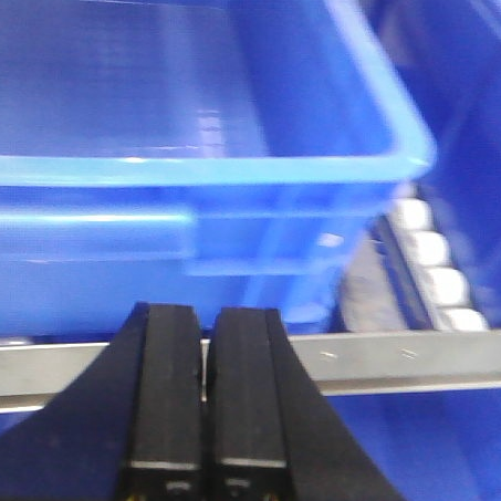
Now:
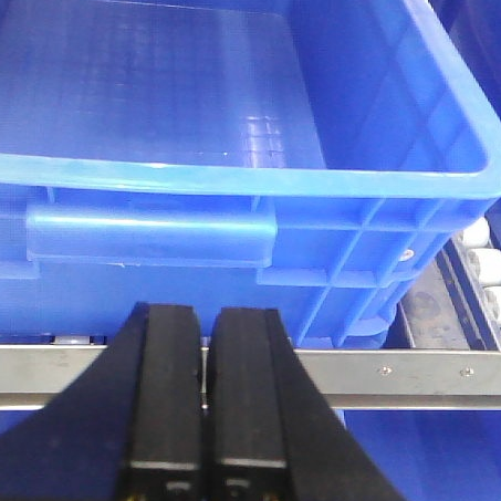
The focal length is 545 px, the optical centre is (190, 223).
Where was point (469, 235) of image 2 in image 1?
[408, 218]
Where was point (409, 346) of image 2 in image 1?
[349, 330]
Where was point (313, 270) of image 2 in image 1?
[241, 259]
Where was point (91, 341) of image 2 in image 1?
[32, 341]
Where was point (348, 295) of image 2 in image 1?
[278, 283]
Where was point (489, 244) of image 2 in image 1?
[428, 227]
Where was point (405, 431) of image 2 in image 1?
[370, 416]
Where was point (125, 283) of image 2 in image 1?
[54, 280]
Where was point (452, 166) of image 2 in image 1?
[366, 149]
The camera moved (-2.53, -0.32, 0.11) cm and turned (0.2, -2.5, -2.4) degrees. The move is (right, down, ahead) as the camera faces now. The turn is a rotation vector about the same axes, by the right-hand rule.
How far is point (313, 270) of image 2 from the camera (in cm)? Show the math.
Match in image 1: (241, 259)
Lens distortion: small
With the camera's turn undone = (241, 259) rotated by (-0.2, 2.5, 2.4) degrees = (264, 264)
Parallax in x = 264 - 313 = -49 px
Pixels from centre = 264 - 190 = 74 px
Depth = (focal length * move right - pixels from centre * move ahead) / parallax = (545 * (-2.53) - 74 * 0.11) / (-49) = (-1378.85 - 8.14) / (-49) = -1386.99 / (-49) = 28.3 cm
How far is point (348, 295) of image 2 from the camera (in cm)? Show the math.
Match in image 1: (278, 283)
Lens distortion: small
With the camera's turn undone = (278, 283) rotated by (-0.2, 2.5, 2.4) degrees = (300, 290)
Parallax in x = 300 - 348 = -48 px
Pixels from centre = 300 - 190 = 110 px
Depth = (focal length * move right - pixels from centre * move ahead) / parallax = (545 * (-2.53) - 110 * 0.11) / (-48) = (-1378.85 - 12.1) / (-48) = -1390.95 / (-48) = 29.0 cm
